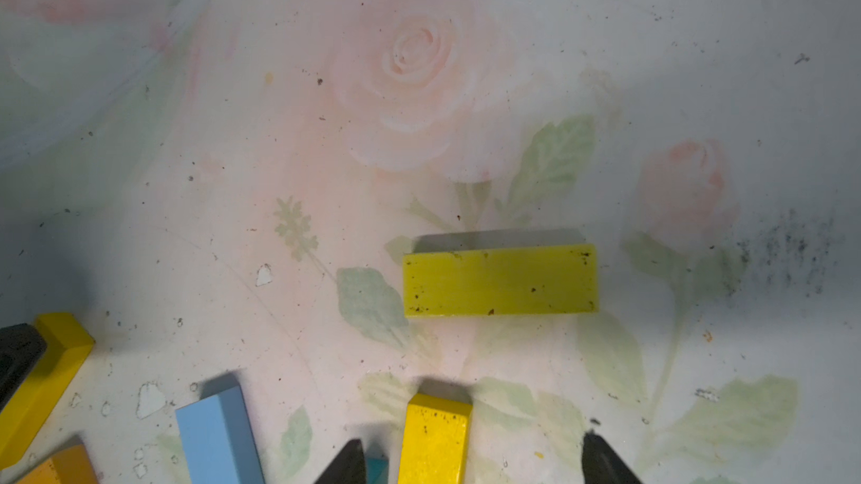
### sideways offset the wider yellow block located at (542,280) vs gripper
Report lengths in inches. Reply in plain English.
Relative to the jaws, the side-to-side position of the wider yellow block located at (542,280) is 1.4 in to the right.

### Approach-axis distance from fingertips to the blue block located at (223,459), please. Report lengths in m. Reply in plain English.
The forward distance from the fingertips along the approach axis to the blue block located at (223,459) is 0.055 m.

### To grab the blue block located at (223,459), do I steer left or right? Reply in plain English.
The lateral correction needed for the blue block located at (223,459) is to the left.

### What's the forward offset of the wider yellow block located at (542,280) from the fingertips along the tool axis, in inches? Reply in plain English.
The fingertips would come level with the wider yellow block located at (542,280) after a forward move of 3.0 in.

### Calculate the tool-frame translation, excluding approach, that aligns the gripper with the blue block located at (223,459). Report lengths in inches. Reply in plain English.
The in-plane displacement from the gripper axis to the blue block located at (223,459) amounts to 4.9 in to the left and 3.4 in down.

